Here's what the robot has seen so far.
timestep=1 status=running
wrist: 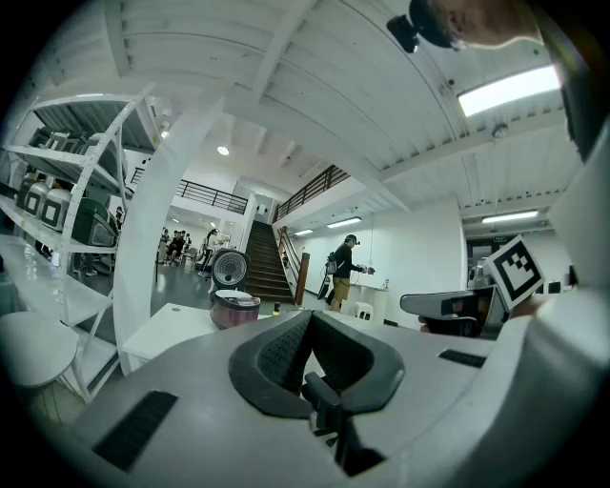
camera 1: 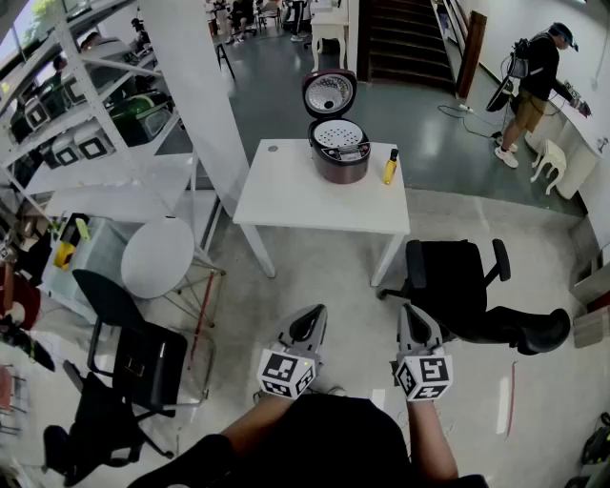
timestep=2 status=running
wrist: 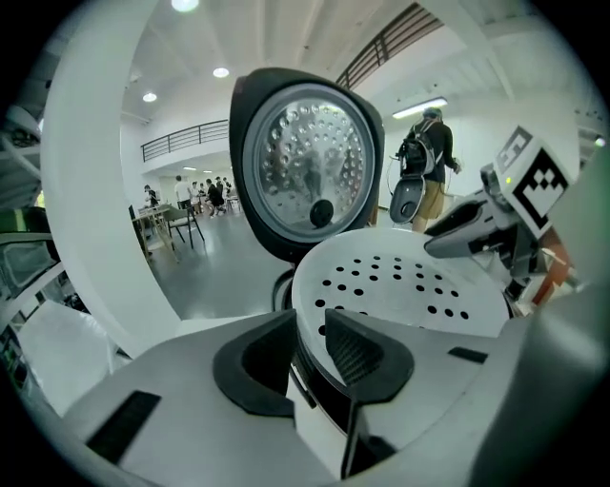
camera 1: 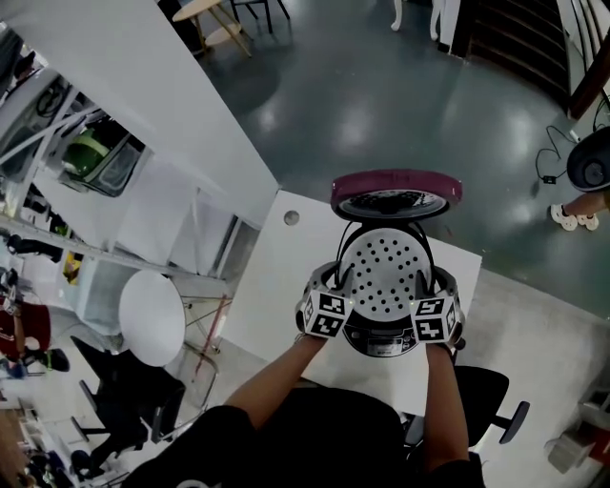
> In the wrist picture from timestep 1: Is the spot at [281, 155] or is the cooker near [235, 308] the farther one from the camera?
spot at [281, 155]
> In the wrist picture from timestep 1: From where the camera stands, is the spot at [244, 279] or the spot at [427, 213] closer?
spot at [244, 279]
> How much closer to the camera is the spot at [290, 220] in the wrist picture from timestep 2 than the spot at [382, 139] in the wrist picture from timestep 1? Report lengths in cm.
127
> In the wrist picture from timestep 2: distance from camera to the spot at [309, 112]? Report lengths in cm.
15
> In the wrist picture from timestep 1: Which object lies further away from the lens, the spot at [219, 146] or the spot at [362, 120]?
spot at [219, 146]
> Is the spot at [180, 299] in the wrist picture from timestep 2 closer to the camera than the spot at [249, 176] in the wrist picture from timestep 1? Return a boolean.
True
